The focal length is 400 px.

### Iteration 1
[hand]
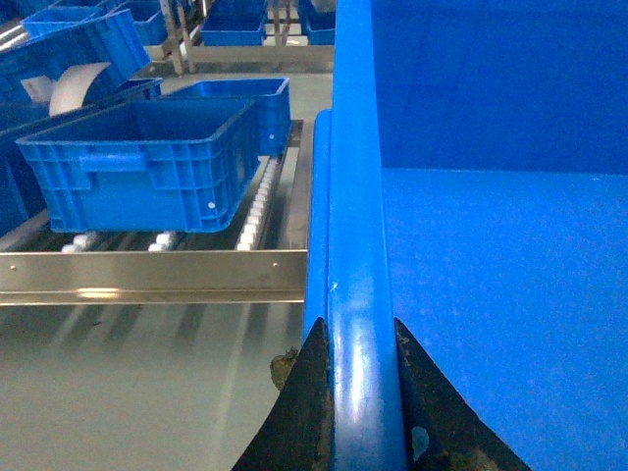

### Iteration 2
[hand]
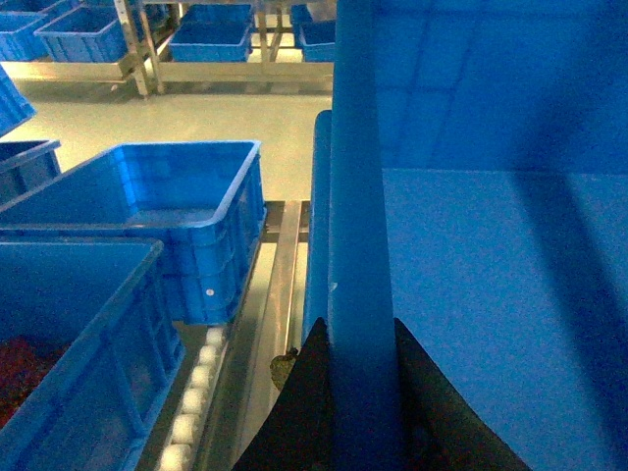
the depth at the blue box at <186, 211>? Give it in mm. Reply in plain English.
Roughly 904 mm.

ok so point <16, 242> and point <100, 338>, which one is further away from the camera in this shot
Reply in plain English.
Point <16, 242>, by depth.

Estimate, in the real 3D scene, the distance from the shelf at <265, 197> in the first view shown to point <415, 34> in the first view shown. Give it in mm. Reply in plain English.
Around 700 mm.

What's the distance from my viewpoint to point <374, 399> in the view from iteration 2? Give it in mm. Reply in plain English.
Its depth is about 78 mm.

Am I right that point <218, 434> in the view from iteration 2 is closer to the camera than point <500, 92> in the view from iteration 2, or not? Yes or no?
No

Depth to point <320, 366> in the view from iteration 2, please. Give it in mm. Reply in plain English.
78 mm.

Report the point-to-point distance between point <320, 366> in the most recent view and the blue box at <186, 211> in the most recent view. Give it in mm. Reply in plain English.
That's roughly 888 mm.

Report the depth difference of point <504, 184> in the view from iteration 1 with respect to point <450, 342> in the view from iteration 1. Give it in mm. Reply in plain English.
Point <504, 184> in the view from iteration 1 is 68 mm farther back.

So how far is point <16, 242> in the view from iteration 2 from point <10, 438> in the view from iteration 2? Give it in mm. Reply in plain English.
It comes to 302 mm.

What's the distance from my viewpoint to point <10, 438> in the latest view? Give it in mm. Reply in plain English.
Point <10, 438> in the latest view sits about 236 mm away.

